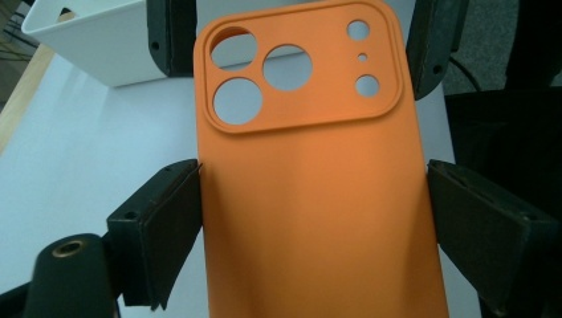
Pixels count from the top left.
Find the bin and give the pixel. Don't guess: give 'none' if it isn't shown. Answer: x=85, y=40
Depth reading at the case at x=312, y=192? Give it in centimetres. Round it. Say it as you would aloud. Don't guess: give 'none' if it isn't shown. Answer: eight centimetres
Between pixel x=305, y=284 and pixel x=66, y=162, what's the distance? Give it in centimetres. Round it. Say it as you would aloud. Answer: thirty-four centimetres
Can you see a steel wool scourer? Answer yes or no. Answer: no
